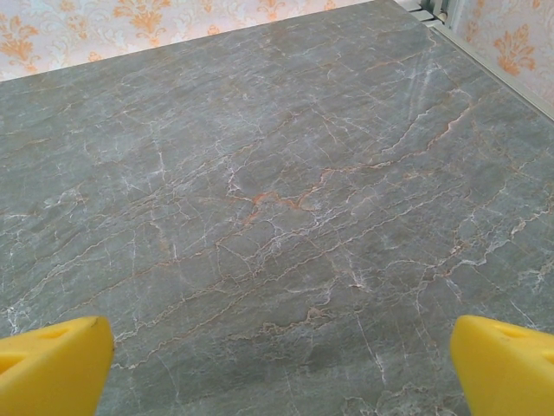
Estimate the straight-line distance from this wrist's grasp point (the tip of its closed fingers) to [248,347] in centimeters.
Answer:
7.6

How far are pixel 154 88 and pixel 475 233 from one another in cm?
29.5

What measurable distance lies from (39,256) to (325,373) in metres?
0.185

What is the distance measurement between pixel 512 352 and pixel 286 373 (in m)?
0.103

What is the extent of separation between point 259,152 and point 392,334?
151 mm

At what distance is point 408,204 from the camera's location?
203 mm

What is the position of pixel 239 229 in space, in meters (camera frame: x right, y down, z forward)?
(-0.025, 0.015, 0.206)

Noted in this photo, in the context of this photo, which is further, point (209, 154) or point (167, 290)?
point (209, 154)

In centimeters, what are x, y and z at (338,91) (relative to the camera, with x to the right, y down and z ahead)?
(5.0, -9.6, 28.7)

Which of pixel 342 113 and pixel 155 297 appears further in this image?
pixel 342 113

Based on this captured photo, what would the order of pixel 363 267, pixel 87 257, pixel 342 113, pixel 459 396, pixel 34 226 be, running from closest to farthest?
pixel 459 396 < pixel 363 267 < pixel 87 257 < pixel 34 226 < pixel 342 113

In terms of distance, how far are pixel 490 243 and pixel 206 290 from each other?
0.155 metres

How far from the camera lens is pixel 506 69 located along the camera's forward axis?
0.363 meters

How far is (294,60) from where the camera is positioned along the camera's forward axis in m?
0.328

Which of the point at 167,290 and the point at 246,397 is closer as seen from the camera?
the point at 246,397

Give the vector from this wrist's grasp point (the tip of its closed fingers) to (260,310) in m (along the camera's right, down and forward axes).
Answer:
(-0.011, 0.018, 0.078)

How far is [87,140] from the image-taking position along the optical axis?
281 mm

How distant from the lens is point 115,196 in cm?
23.5

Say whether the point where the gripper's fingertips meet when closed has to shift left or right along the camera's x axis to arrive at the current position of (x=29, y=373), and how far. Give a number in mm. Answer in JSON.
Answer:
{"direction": "left", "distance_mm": 49}

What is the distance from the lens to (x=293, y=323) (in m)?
0.165

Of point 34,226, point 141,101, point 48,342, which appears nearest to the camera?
point 48,342

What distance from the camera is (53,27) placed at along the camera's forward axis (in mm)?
359

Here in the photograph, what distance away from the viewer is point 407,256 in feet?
0.597

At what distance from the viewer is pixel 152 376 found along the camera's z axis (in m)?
0.157

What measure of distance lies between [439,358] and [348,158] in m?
0.134

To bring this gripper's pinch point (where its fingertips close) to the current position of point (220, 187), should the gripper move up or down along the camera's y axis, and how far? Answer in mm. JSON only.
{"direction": "up", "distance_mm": 47}

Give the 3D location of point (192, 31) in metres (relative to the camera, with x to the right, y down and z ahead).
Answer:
(-0.103, -0.202, 0.392)
